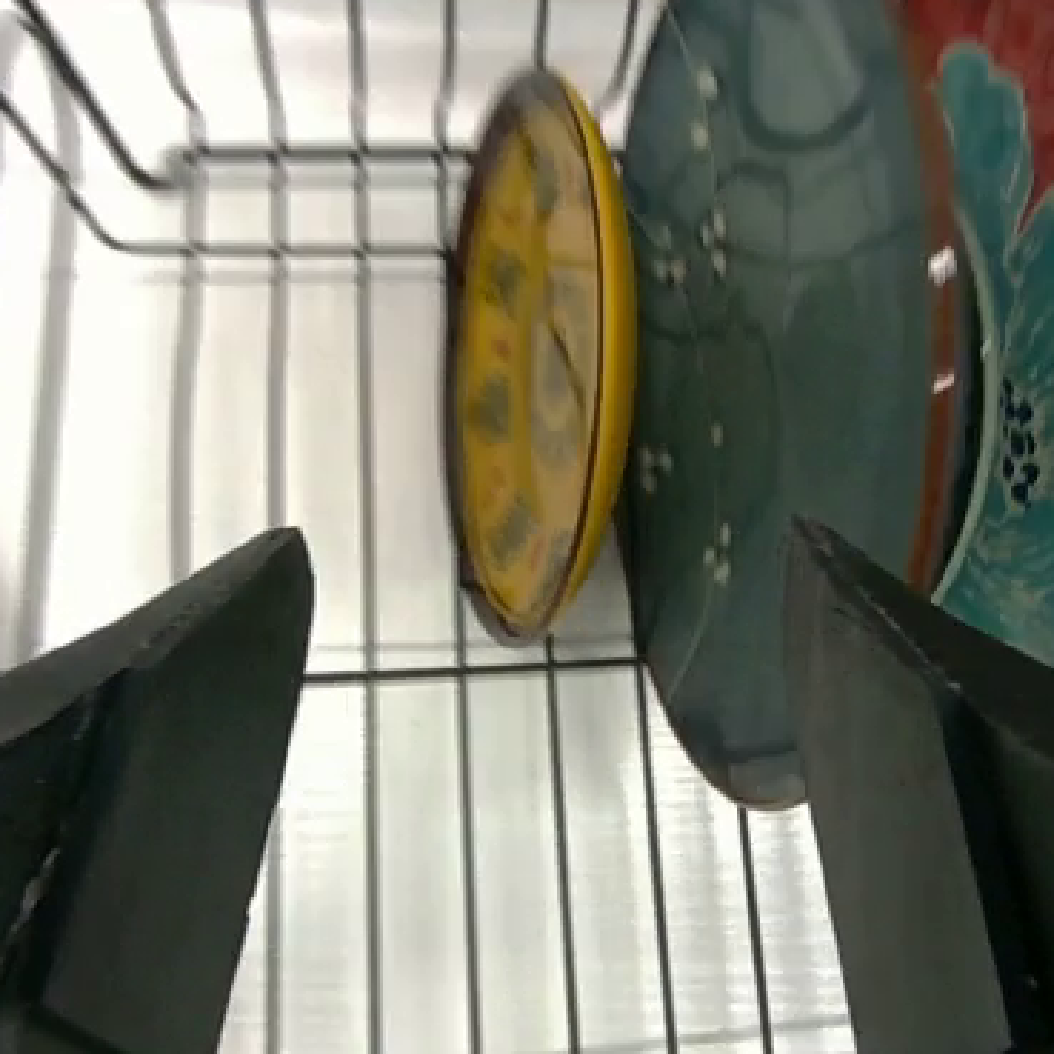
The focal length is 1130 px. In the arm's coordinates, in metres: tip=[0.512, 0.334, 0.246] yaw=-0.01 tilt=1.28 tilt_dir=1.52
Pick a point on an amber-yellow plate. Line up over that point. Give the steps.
Amber-yellow plate: pixel (541, 269)
Where the gripper would land: (497, 736)
Error right in the picture ≈ 0.006 m
Error up in the picture ≈ 0.100 m
Picture right, in the arm's axes = (cos(yaw), sin(yaw)) = (cos(-0.01), sin(-0.01)) = (1.000, -0.010)
Picture up, in the arm's axes = (-sin(yaw), cos(yaw)) = (0.010, 1.000)
Move = error right × picture right + error up × picture up = 0.006 × (1.000, -0.010) + 0.100 × (0.010, 1.000) = (0.007, 0.100) m
Target = tip + move = (0.512, 0.334) + (0.007, 0.100) = (0.519, 0.434) m
Distance to move = √(0.007² + 0.100²) = 0.100 m
Lined up already (within 0.02 m)? 0.100 ≥ 0.02, so no
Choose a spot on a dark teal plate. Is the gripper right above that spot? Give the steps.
Dark teal plate: pixel (789, 167)
Where the gripper would land: (497, 736)
Error right in the picture ≈ 0.052 m
Error up in the picture ≈ 0.091 m
Picture right, in the arm's axes = (cos(yaw), sin(yaw)) = (cos(-0.01), sin(-0.01)) = (1.000, -0.010)
Picture up, in the arm's axes = (-sin(yaw), cos(yaw)) = (0.010, 1.000)
Move = error right × picture right + error up × picture up = 0.052 × (1.000, -0.010) + 0.091 × (0.010, 1.000) = (0.053, 0.090) m
Target = tip + move = (0.512, 0.334) + (0.053, 0.090) = (0.565, 0.424) m
Distance to move = √(0.053² + 0.090²) = 0.104 m
Lined up (within 0.02 m)? 0.104 ≥ 0.02, so no
